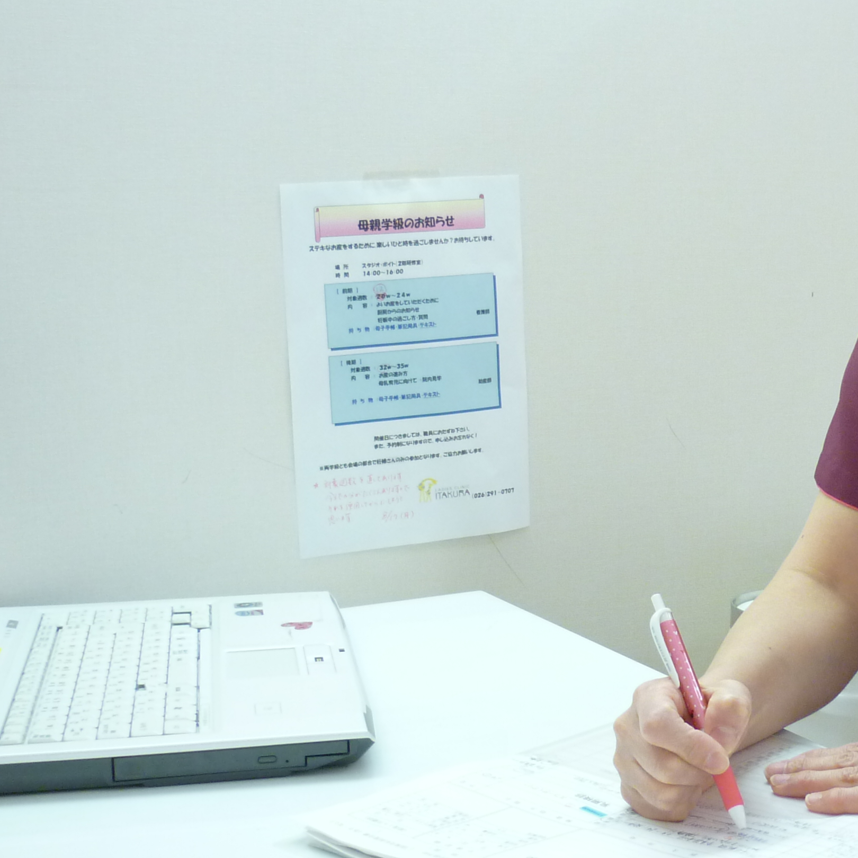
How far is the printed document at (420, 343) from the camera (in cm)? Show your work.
Edges: (394, 179), (408, 545)
Actual size: about 30.0 cm
Size in the image = sqrt((408 - 394)^2 + (545 - 179)^2) = 366 px
Focal length: about 1840 px
Distance from the camera = focal length * actual size / size in the image = 1840 * 30.0 / 366 = 150.8 cm
